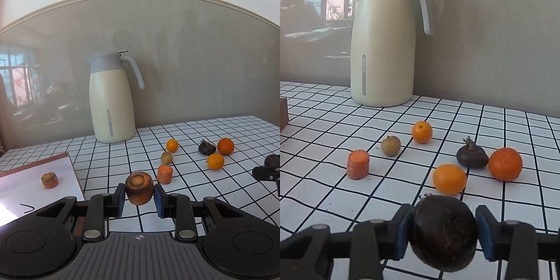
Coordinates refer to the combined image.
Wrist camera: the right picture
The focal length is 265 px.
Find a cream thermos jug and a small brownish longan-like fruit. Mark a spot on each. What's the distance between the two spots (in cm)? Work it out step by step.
Cream thermos jug: pixel (382, 50), depth ≈ 45.9 cm
Small brownish longan-like fruit: pixel (390, 145), depth ≈ 34.7 cm
Gap in the image plane ≈ 18.6 cm
Depth gap = 45.9 - 34.7 = 11.2 cm
Straight-line distance = √(gap in the image plane² + depth gap²) = √(18.6² + 11.2²) = 21.7 cm
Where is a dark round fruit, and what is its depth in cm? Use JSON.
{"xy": [444, 234], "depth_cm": 11.5}
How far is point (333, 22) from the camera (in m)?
0.586
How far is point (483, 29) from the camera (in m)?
0.532
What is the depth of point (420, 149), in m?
0.380
